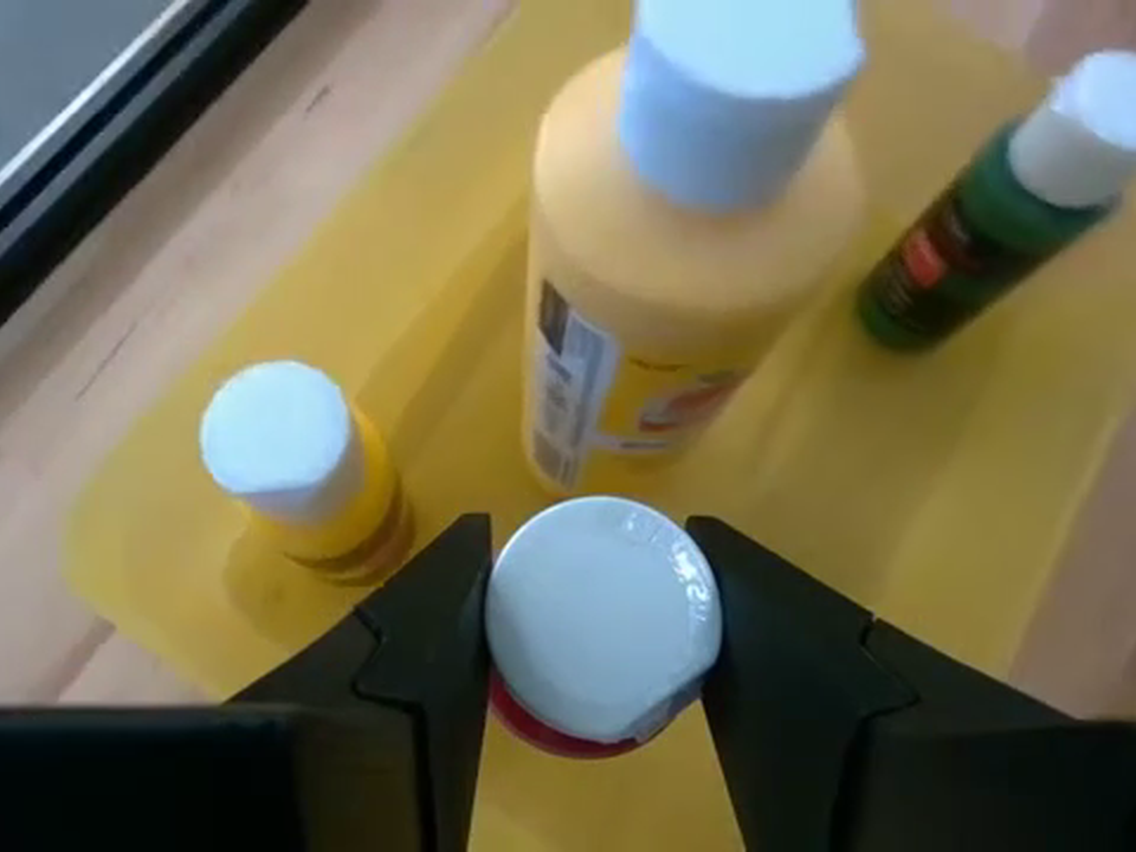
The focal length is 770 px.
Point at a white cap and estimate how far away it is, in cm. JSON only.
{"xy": [1113, 119], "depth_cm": 16.0}
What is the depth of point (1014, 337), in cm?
25.5
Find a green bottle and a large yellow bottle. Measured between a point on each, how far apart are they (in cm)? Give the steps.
Green bottle: pixel (1033, 192), depth ≈ 18.0 cm
Large yellow bottle: pixel (696, 190), depth ≈ 9.8 cm
Gap across the image ≈ 10.2 cm
Depth gap = 18.0 − 9.8 = 8.2 cm
Straight-line distance = √(gap across the image² + depth gap²) = √(10.2² + 8.2²) = 13.1 cm
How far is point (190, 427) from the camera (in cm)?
24.0
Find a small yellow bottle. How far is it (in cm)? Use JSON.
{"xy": [292, 446], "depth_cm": 13.4}
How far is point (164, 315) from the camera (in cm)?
25.3
